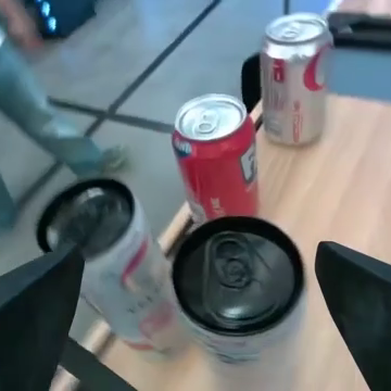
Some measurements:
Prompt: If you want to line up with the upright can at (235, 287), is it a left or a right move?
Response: right

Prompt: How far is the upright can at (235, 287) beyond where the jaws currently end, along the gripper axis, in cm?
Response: approx. 2.2 centimetres

